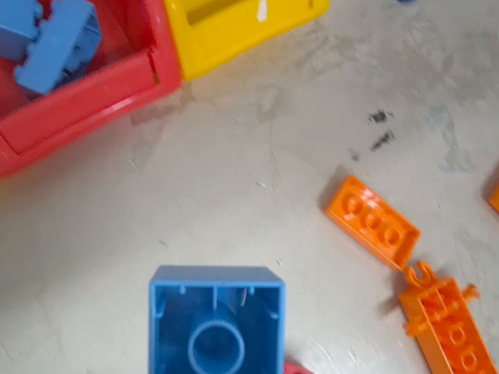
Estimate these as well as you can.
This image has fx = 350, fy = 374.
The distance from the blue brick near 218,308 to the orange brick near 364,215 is 0.198 meters.
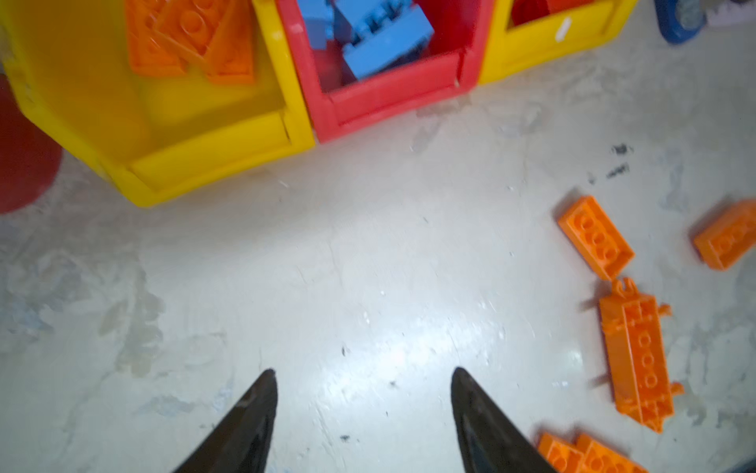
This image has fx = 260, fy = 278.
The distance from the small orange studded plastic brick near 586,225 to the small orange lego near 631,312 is 0.076 meters.
